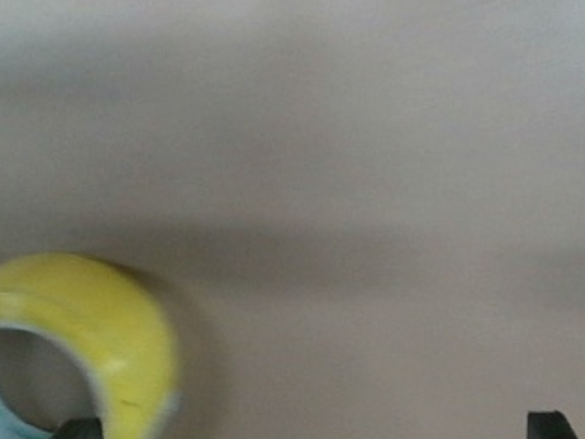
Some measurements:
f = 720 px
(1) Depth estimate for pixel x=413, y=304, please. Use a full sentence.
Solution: The camera sees pixel x=413, y=304 at a depth of 33.0 centimetres.
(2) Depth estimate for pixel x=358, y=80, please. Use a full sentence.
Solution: The camera sees pixel x=358, y=80 at a depth of 30.9 centimetres.
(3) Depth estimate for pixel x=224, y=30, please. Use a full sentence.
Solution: The camera sees pixel x=224, y=30 at a depth of 31.1 centimetres.
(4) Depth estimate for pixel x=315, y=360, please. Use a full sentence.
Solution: The camera sees pixel x=315, y=360 at a depth of 34.3 centimetres.
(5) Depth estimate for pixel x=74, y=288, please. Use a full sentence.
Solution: The camera sees pixel x=74, y=288 at a depth of 30.9 centimetres.
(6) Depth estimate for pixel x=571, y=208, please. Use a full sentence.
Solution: The camera sees pixel x=571, y=208 at a depth of 30.9 centimetres.
